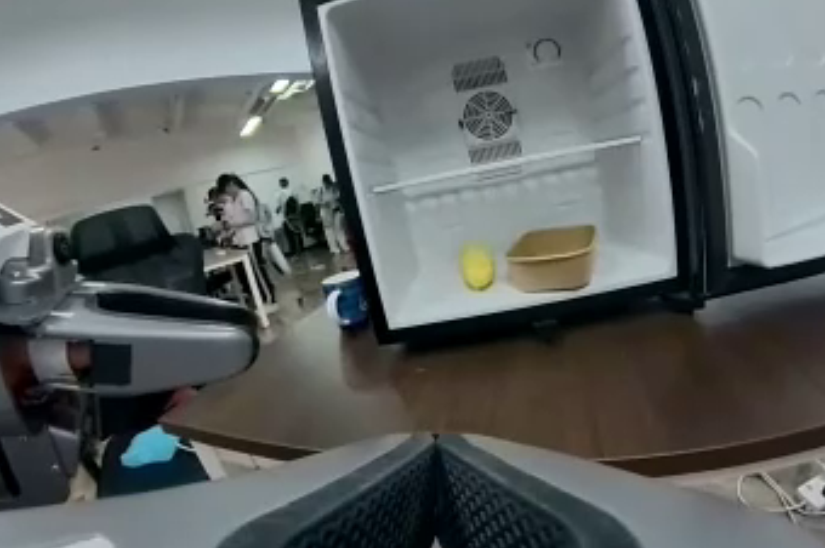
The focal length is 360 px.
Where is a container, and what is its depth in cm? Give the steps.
Position in the image: (554, 258)
Endpoints: (508, 259), (593, 259)
Size in the image = 593 − 508 = 85 px
Actual size ≈ 10.6 cm
Distance = focal length × actual size ÷ size in the image = 360 × 10.6 ÷ 85 = 44.9 cm
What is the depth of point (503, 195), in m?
0.642
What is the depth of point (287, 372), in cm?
50.3
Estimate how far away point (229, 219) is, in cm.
374.5
